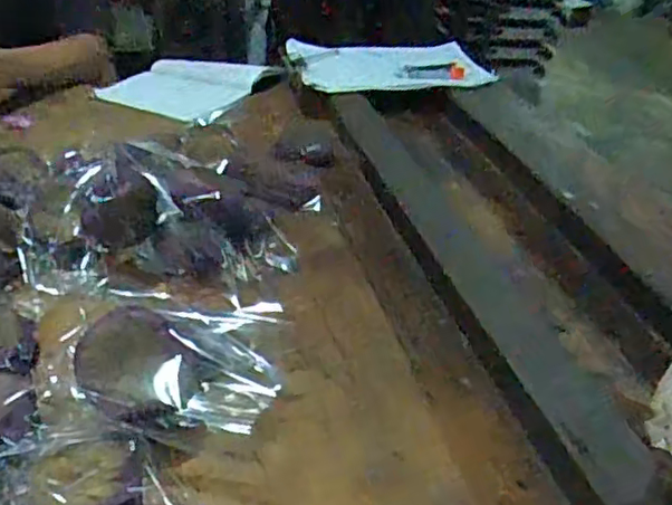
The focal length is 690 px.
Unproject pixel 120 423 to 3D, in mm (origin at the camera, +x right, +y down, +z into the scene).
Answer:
(-160, 127, 507)

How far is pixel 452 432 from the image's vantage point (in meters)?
0.53

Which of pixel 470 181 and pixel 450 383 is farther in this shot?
pixel 470 181

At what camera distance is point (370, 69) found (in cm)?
112.1

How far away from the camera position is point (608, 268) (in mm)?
698

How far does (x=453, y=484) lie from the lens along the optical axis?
0.49m

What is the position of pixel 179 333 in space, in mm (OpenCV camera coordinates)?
(-125, 65, 549)

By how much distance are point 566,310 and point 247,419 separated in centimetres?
33.4

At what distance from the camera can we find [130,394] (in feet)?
1.71

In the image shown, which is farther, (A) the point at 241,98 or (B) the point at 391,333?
(A) the point at 241,98

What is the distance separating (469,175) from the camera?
86.5 cm

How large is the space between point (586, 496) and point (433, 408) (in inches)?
5.22

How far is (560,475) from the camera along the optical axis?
0.48 m

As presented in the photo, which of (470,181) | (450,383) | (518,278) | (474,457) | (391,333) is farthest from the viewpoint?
(470,181)

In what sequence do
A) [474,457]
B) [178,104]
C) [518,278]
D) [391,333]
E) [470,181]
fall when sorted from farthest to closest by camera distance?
[178,104] → [470,181] → [518,278] → [391,333] → [474,457]

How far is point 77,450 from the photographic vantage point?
0.49 metres

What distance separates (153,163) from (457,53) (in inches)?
25.34

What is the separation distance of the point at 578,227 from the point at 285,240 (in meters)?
0.32

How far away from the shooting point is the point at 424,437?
527 mm

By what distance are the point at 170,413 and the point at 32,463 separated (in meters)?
0.10

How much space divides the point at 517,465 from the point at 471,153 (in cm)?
50.2

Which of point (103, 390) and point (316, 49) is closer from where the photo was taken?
point (103, 390)

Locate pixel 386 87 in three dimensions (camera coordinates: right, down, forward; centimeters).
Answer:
(8.0, -26.0, 108.5)
